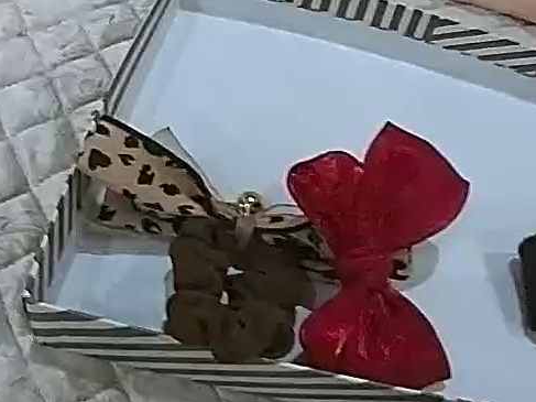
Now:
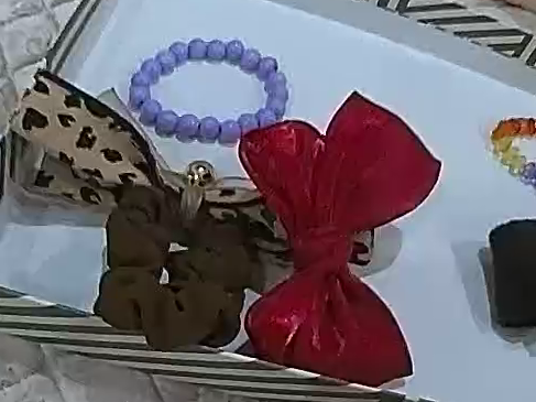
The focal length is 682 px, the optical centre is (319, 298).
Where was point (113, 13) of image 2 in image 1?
[159, 53]
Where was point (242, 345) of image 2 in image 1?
[298, 356]
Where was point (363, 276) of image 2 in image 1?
[403, 290]
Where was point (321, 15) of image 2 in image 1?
[354, 47]
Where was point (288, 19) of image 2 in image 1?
[324, 52]
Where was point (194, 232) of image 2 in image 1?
[248, 257]
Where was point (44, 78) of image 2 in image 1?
[104, 122]
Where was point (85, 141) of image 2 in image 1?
[145, 178]
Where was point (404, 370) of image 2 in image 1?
[443, 374]
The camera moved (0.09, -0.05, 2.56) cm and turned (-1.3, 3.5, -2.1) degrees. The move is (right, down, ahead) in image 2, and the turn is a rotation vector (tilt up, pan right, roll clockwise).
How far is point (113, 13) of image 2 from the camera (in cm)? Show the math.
In image 1: (159, 53)
Lens distortion: too large to triangulate
Depth by eye: about 30.5 cm
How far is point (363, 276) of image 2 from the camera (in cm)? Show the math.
In image 1: (403, 290)
Lens distortion: small
With the camera's turn undone = (403, 290) rotated by (1.3, -3.5, 2.1) degrees = (362, 277)
Shift in x = 362 - 363 = -1 px, too small to triangulate
Depth by eye: about 27.5 cm
